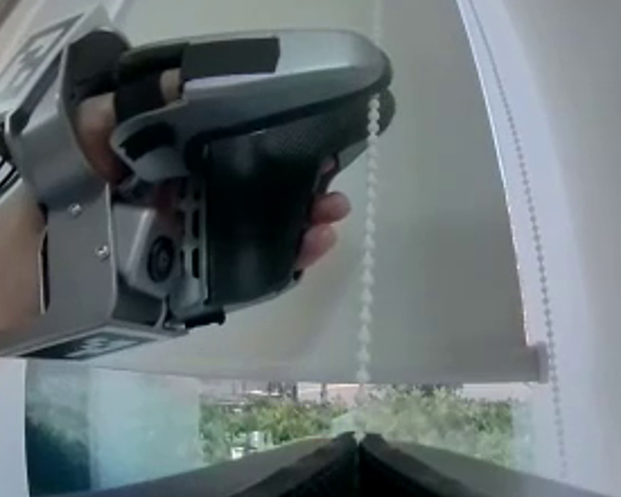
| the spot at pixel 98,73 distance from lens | 12.3 centimetres |
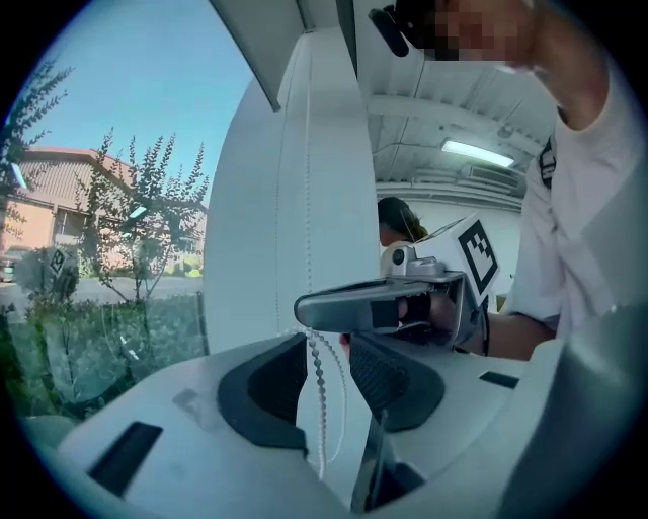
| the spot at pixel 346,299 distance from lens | 10.4 centimetres |
